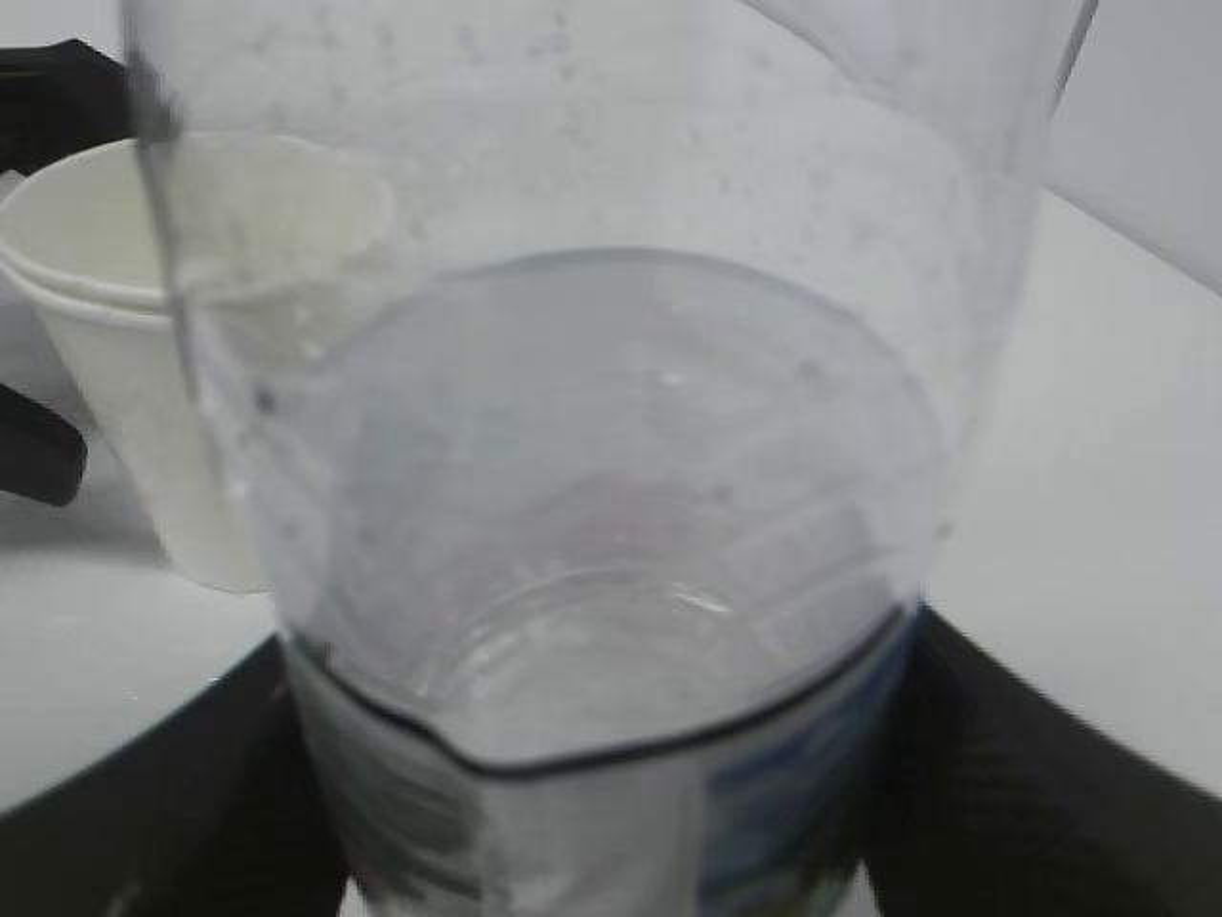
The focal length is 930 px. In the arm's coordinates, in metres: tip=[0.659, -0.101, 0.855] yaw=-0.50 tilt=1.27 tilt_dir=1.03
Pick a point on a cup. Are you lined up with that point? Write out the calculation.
Cup: pixel (115, 325)
Spot straight below the gripper: (538, 898)
Offset right in the picture ≈ -0.093 m
Offset up in the picture ≈ 0.080 m
Picture right, in the arm's axes = (cos(yaw), sin(yaw)) = (cos(-0.50), sin(-0.50)) = (0.878, -0.479)
Picture up, in the arm's axes = (-sin(yaw), cos(yaw)) = (0.479, 0.878)
Move = offset right × picture right + offset up × picture up = -0.093 × (0.878, -0.479) + 0.080 × (0.479, 0.878) = (-0.043, 0.115) m
Goal = tip + move = (0.659, -0.101) + (-0.043, 0.115) = (0.616, 0.014) m
Distance to move = √((-0.043)² + 0.115²) = 0.123 m
Lined up (within 0.02 m)? 0.123 ≥ 0.02, so no
